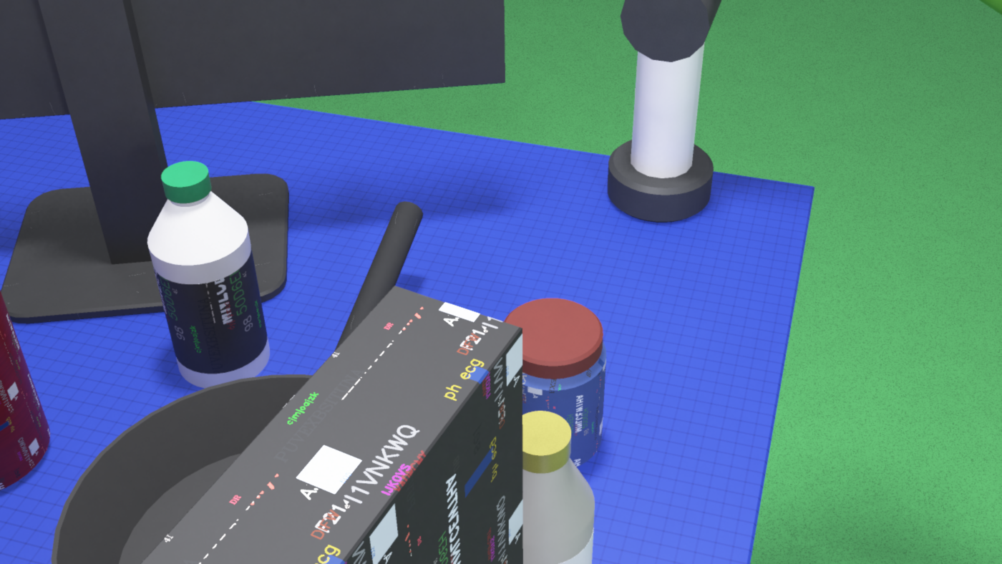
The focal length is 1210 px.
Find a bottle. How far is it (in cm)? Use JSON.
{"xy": [207, 281], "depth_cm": 80.2}
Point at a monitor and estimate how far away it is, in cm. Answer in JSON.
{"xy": [192, 66], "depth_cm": 88.9}
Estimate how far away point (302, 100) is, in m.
2.420
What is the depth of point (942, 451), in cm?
167.0
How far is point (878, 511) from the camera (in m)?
1.591
